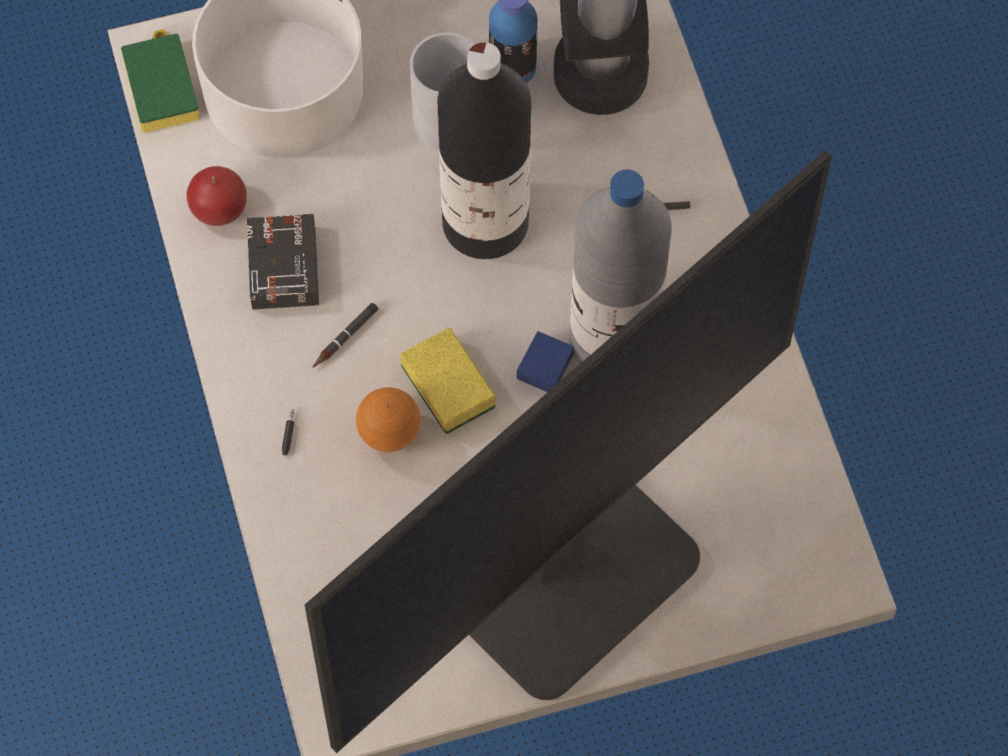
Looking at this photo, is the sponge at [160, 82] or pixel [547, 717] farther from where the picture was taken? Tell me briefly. As for the sponge at [160, 82] and pixel [547, 717], the farther away is pixel [547, 717].
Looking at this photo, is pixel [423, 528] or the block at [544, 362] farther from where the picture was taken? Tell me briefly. As for pixel [423, 528] and the block at [544, 362], the farther away is the block at [544, 362].
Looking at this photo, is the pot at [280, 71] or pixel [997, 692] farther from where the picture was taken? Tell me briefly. As for the pot at [280, 71] and pixel [997, 692], the farther away is pixel [997, 692].
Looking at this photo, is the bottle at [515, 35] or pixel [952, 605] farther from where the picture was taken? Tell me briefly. As for the bottle at [515, 35] and pixel [952, 605], the farther away is pixel [952, 605].
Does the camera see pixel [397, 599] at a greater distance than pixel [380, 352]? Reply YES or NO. NO
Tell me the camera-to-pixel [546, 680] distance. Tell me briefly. Seen from the camera, pixel [546, 680] lies at a depth of 2.52 m.
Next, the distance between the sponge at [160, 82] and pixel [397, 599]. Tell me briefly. A straight line from the sponge at [160, 82] to pixel [397, 599] would be 0.78 m long.
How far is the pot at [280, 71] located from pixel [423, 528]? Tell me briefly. Going straight from the pot at [280, 71] to pixel [423, 528] covers 0.81 m.
